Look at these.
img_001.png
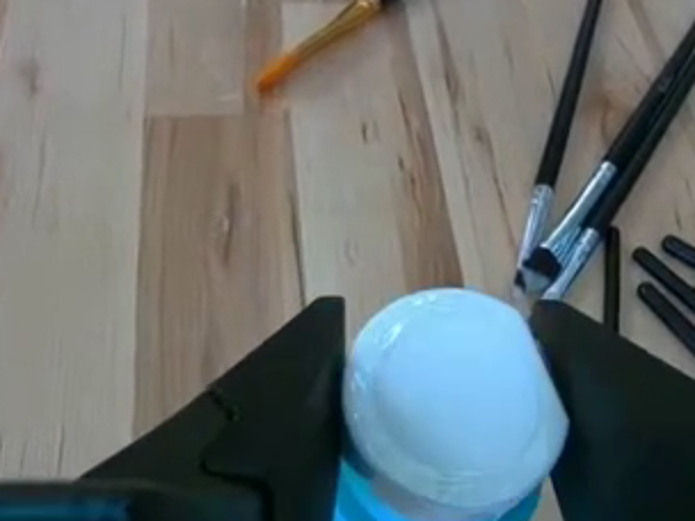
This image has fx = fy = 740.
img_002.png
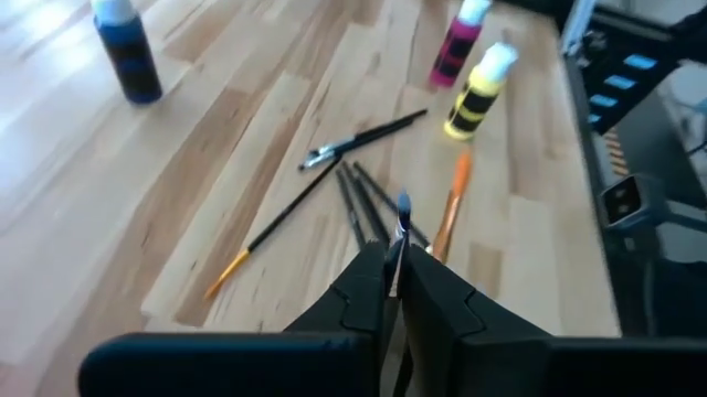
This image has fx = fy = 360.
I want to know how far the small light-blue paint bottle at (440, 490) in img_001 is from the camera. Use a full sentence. From where the picture was taken, the small light-blue paint bottle at (440, 490) in img_001 is about 0.082 m away.
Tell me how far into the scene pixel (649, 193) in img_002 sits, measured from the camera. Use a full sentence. Pixel (649, 193) in img_002 sits 0.313 m from the camera.
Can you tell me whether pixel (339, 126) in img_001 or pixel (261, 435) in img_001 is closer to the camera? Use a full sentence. Of pixel (339, 126) in img_001 and pixel (261, 435) in img_001, the one in front from the camera's view is pixel (261, 435) in img_001.
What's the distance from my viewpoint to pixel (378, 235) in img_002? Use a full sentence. Looking through the camera, pixel (378, 235) in img_002 is about 0.298 m away.
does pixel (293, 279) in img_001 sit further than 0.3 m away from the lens no
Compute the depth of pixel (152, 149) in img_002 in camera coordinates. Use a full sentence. Pixel (152, 149) in img_002 appears at a camera distance of 0.306 m.
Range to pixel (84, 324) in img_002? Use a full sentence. The range from the camera to pixel (84, 324) in img_002 is 0.223 m.
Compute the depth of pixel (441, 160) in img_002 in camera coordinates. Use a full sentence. Pixel (441, 160) in img_002 lies at roughly 0.364 m from the camera.
